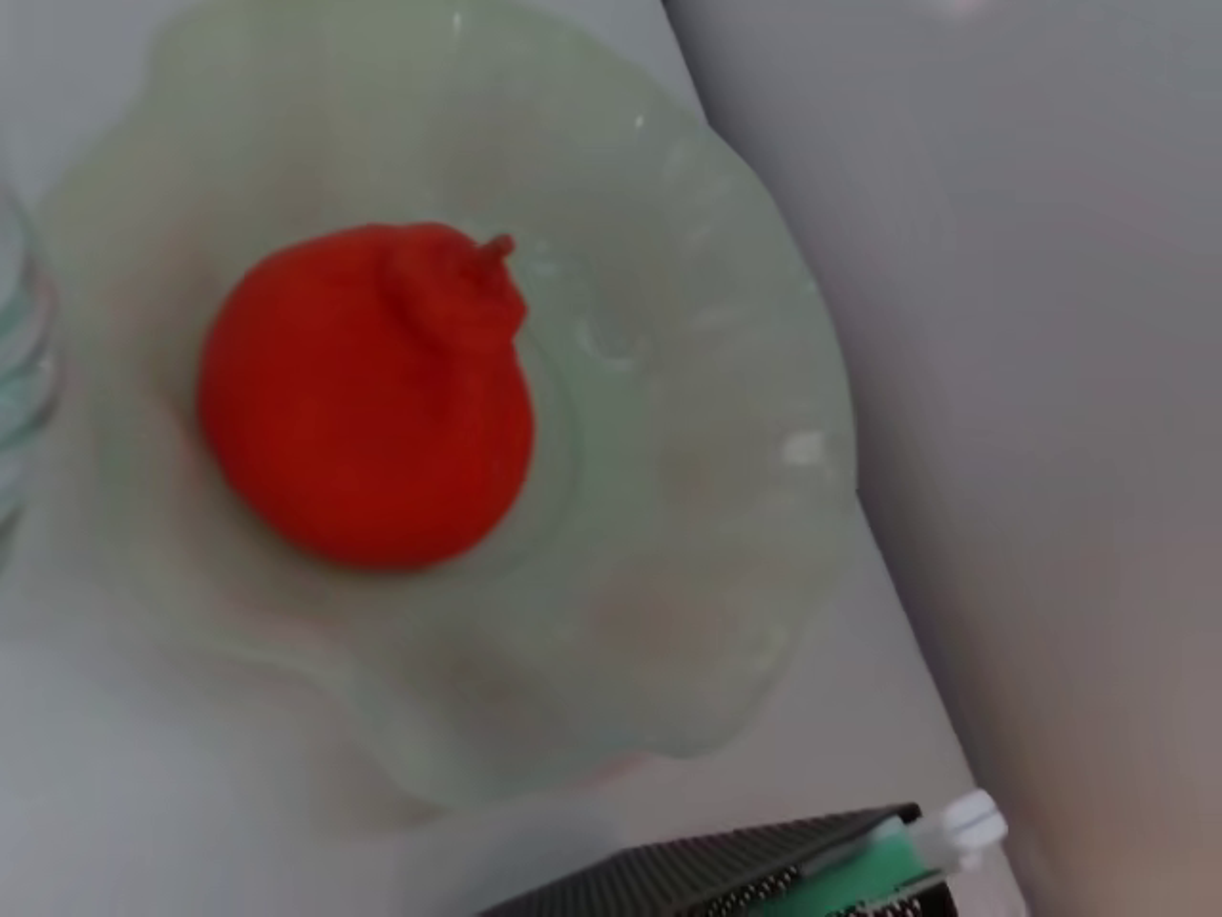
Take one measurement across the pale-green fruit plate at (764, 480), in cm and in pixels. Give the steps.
Real size ~ 22.8 cm
Opposite edges: (102, 140), (804, 625)
Apparent size = sqrt((804 - 102)**2 + (625 - 140)**2) = 853 px
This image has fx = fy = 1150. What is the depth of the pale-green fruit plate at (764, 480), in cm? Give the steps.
Depth = focal length * real size / apparent size = 1150 * 22.8 / 853 = 30.7 cm
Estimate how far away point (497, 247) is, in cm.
26.1
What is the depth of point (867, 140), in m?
0.41
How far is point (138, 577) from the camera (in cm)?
27.6
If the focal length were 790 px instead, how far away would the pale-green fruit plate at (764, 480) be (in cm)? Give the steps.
Depth = focal length * real size / apparent size = 790 * 22.8 / 853 = 21.1 cm
